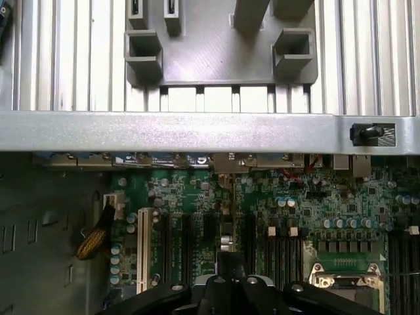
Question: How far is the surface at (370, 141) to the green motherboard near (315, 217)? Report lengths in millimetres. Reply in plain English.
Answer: 165 mm

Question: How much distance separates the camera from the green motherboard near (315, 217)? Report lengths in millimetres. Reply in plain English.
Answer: I'd estimate 255 mm.

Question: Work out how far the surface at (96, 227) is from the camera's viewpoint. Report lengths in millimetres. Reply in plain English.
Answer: About 190 mm.

